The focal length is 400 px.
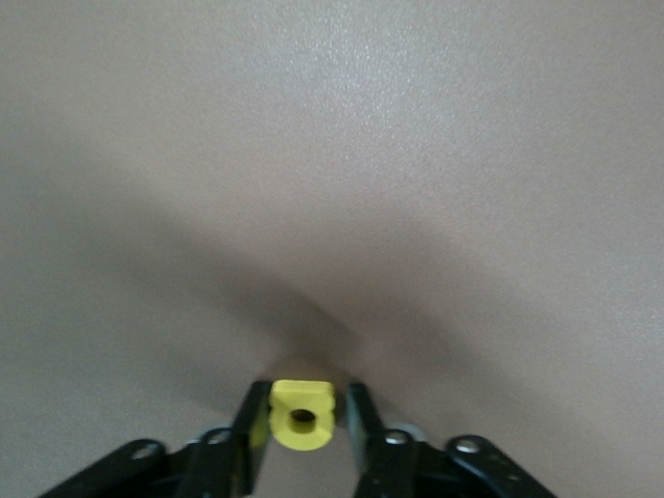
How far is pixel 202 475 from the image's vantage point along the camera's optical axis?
0.305 ft

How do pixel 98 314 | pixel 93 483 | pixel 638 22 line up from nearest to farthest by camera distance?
pixel 93 483 → pixel 638 22 → pixel 98 314

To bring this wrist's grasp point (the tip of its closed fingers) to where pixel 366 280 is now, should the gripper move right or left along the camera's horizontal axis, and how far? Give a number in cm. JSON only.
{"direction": "right", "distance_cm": 2.2}

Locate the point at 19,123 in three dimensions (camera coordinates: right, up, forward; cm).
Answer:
(-11.2, 4.6, 14.1)

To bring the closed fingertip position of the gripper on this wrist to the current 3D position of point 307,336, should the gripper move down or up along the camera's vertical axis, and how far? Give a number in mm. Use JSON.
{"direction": "up", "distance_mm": 31}

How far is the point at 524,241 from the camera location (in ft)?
0.46

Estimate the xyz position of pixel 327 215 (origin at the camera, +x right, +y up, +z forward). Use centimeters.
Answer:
(-0.3, 1.3, 14.2)

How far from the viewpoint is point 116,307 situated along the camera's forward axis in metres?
0.15

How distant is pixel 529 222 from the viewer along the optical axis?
0.458ft

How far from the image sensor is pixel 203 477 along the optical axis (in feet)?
0.30

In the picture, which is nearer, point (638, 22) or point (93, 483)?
point (93, 483)

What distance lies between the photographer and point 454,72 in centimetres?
13.2

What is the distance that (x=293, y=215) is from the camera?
0.14 metres

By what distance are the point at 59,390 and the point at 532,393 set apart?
0.18 m

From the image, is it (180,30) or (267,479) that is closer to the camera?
(180,30)

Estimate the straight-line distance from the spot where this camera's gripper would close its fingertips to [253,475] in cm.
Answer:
3.8

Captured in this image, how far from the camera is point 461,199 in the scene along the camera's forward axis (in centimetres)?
13.9

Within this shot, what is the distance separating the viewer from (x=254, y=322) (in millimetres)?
151

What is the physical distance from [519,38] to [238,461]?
15.7 cm

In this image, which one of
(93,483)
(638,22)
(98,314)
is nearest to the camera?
(93,483)

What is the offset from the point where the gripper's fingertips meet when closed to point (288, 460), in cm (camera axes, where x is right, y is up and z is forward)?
(-0.8, -2.1, -0.3)

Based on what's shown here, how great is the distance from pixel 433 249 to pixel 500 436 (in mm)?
79

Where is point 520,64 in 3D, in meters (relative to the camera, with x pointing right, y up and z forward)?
(0.061, 0.062, 0.131)

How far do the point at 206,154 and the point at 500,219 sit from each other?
0.345ft

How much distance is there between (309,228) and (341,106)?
43 millimetres

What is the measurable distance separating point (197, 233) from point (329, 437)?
3.43 inches
